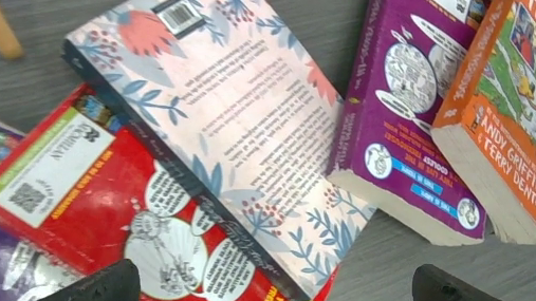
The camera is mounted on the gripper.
From which side should air be blown at the orange book seen at (511, 126) to move it toward the photo's middle, right or left?
a. left
b. right
Answer: b.
Suppose the image is rotated 180 degrees. Which of the orange book seen at (511, 126) or the red book seen at (81, 193) would end up nearer the bottom edge?
a. the red book
b. the orange book
Answer: b.
Suppose the picture is mirrored left-to-right. Is the red book seen at (81, 193) then to the right or left of the purple book seen at (389, 167)?
a. right
b. left
Answer: a.
To push the purple book seen at (389, 167) closer to the orange book seen at (511, 126), which way in the camera image should the gripper shove it, right or left?
a. left
b. right
Answer: b.
